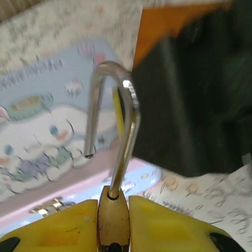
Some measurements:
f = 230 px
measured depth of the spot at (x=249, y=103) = 2.9 in
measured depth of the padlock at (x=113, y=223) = 3.2 in
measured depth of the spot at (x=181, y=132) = 3.7 in
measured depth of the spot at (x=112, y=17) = 13.9 in
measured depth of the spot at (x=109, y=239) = 3.1 in
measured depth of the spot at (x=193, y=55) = 3.8 in
